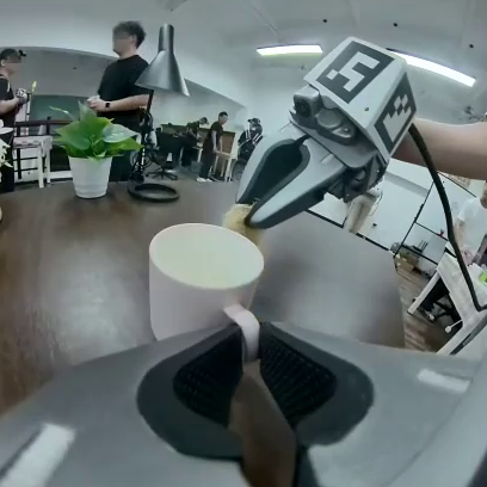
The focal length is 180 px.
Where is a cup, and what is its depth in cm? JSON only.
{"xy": [205, 281], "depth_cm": 9.5}
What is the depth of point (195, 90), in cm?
363.3
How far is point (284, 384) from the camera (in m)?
0.063
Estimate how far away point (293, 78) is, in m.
3.250
